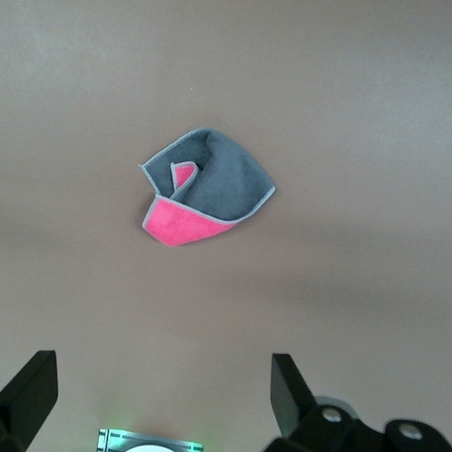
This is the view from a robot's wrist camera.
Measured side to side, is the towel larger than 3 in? yes
